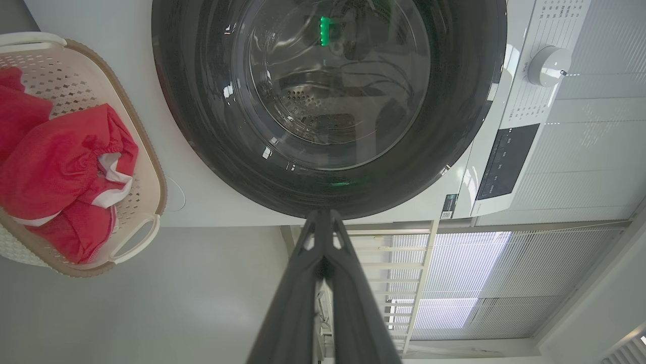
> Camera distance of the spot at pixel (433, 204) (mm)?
499 millimeters.
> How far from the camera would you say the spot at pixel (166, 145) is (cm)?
42.9 centimeters.
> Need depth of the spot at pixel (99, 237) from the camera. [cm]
32.4 centimeters.
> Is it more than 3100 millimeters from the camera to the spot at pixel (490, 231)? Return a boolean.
False
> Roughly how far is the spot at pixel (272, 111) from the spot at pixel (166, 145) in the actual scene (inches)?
7.7 inches.
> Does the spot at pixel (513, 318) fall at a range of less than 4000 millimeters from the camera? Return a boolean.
True
